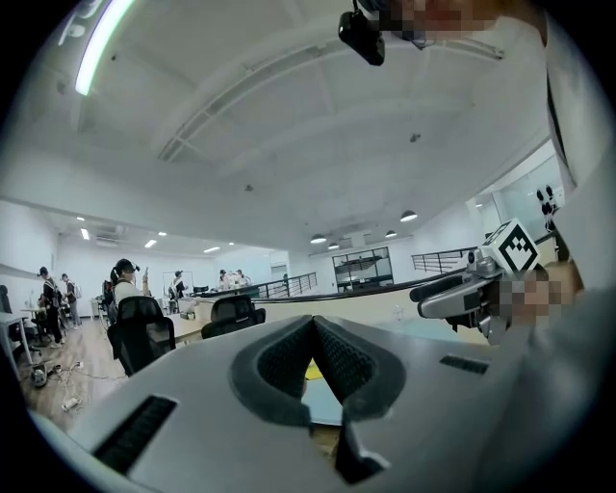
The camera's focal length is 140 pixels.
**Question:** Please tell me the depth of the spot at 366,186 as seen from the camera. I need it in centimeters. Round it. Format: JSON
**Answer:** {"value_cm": 384}

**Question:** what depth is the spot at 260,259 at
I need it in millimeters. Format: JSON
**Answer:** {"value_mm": 6056}

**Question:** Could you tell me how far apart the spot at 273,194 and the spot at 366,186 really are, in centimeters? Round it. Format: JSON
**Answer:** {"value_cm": 263}

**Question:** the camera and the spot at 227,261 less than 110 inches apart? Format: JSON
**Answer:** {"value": false}

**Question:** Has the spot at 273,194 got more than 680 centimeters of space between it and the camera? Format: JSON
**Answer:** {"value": false}

